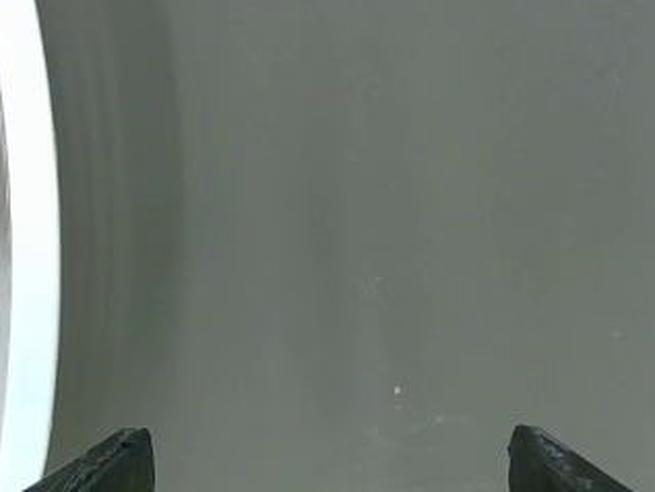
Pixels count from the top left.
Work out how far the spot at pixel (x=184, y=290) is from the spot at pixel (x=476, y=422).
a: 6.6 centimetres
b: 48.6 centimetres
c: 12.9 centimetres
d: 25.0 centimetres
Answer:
c
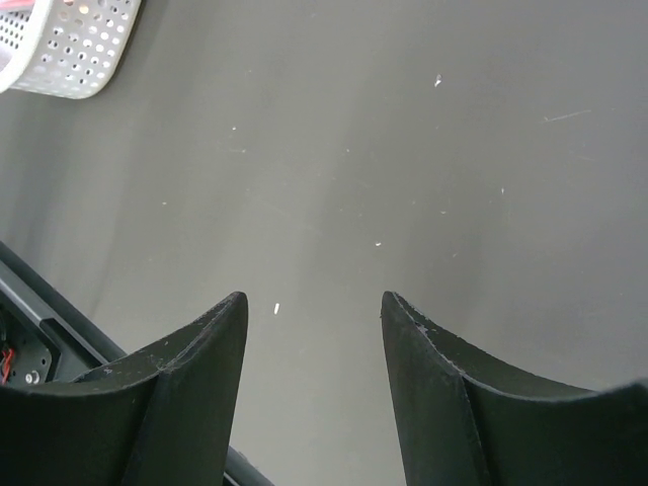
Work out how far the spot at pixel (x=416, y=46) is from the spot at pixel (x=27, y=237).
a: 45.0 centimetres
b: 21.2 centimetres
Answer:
a
